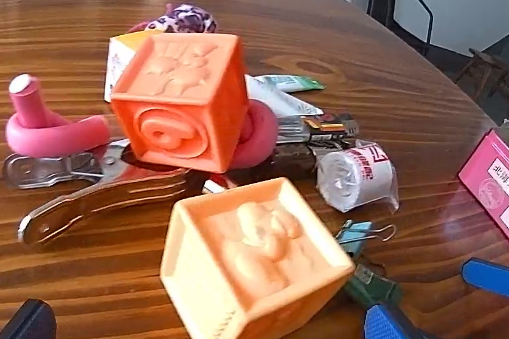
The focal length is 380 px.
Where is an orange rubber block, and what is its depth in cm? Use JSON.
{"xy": [180, 104], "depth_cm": 16.1}
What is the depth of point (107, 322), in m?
0.156
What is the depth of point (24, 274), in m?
0.162
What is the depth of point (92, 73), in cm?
29.6
